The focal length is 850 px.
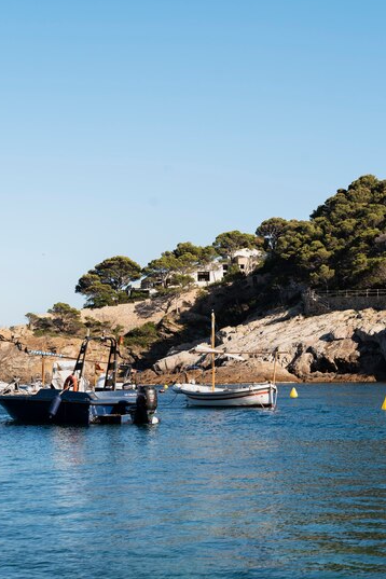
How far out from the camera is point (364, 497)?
2295 centimetres

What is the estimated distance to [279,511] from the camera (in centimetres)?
2153

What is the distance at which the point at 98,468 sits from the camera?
3097 centimetres

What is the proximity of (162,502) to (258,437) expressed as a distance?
19.0m

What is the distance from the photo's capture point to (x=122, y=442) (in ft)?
133

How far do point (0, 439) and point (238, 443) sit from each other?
13.7 m

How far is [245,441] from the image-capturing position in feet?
130

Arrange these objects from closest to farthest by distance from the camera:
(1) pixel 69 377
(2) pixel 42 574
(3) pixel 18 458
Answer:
(2) pixel 42 574 < (3) pixel 18 458 < (1) pixel 69 377

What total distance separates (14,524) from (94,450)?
16812 mm

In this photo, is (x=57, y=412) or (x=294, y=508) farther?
(x=57, y=412)

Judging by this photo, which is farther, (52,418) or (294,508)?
(52,418)

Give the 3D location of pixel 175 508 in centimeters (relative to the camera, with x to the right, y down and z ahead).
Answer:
(-46, 568, 2204)

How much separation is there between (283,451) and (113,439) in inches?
410

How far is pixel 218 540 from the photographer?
18.5 m

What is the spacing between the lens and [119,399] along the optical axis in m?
49.6

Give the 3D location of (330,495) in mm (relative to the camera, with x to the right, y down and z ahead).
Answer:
(3816, 5722, 23579)

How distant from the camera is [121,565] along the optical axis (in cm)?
1678

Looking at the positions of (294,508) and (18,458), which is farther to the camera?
(18,458)

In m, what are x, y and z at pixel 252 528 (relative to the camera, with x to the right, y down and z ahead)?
(1.38, 5.53, 19.61)

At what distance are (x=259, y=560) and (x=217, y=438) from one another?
2476cm

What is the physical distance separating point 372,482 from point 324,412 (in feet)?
94.1

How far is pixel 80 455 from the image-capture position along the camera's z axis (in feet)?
117

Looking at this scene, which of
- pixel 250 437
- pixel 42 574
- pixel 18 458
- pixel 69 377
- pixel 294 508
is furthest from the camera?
pixel 69 377
